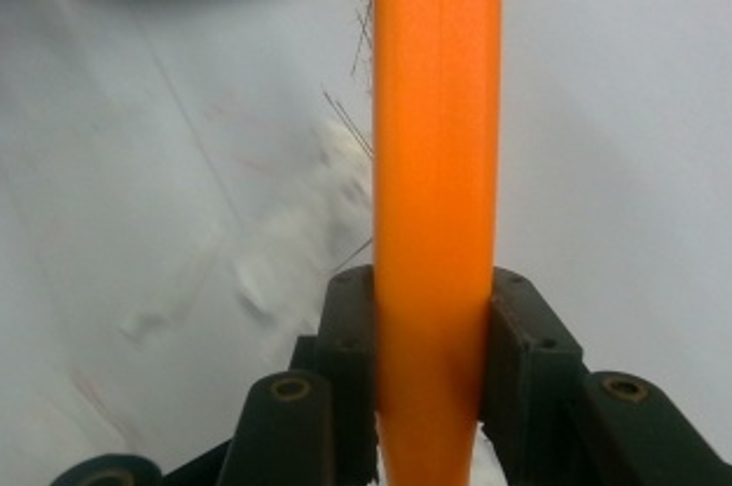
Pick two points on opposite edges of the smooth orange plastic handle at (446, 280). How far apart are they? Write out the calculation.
Actual size ≈ 2.1 cm
Edge pixels: (375, 280), (492, 280)
Size in pixels = 492 - 375 = 117 px
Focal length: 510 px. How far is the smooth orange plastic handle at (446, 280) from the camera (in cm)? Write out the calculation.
Depth = focal length × actual size / size in pixels = 510 × 2.1 / 117 = 9.2 cm
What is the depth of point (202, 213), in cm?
24.3
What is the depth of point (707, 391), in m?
0.219
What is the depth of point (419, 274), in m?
0.089
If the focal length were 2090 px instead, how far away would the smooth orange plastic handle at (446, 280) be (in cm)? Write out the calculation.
Depth = focal length × actual size / size in pixels = 2090 × 2.1 / 117 = 37.5 cm
